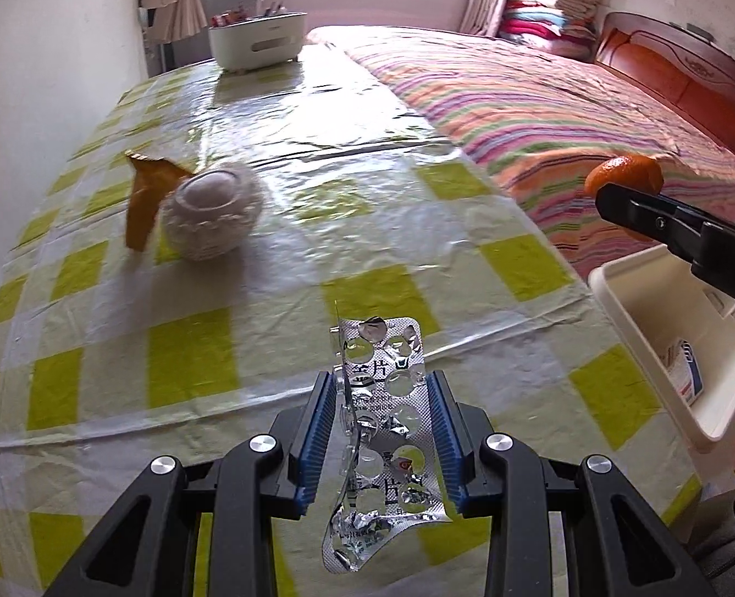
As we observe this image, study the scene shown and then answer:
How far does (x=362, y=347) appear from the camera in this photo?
128 mm

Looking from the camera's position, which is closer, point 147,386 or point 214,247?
point 147,386

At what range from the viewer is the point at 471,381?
16.2cm

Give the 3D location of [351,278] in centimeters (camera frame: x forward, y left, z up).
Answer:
(20.4, 1.0, 1.2)

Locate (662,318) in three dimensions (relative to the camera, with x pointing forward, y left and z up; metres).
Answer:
(0.292, -0.356, -0.026)

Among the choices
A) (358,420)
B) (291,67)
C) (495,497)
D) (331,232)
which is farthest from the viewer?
(291,67)

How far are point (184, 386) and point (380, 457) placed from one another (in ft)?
0.363

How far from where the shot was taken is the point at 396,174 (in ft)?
0.928

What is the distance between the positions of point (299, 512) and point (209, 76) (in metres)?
0.812

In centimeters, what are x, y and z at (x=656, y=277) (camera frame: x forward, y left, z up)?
(25.9, -30.5, 2.1)

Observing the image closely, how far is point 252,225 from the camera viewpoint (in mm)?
209

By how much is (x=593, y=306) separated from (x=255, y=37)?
0.711m

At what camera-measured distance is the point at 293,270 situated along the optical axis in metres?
0.207

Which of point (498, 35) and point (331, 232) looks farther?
point (498, 35)

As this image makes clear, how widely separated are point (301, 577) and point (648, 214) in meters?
0.215

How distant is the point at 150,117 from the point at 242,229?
441 mm

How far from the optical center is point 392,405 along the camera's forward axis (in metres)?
0.116

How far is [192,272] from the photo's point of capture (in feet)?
0.670

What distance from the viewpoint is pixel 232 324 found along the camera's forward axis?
18.1 centimetres

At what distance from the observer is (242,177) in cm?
21.4

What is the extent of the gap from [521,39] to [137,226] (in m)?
2.826

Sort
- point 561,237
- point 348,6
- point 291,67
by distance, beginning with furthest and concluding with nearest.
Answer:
point 348,6
point 291,67
point 561,237

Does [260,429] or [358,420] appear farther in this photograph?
[260,429]
